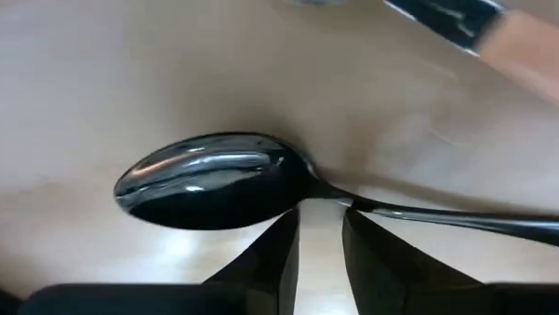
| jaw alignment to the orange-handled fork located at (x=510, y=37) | Right 3.6 centimeters; up 6.0 centimeters |
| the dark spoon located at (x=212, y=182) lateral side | Left |
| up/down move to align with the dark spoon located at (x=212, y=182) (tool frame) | Up 2.0 centimeters |
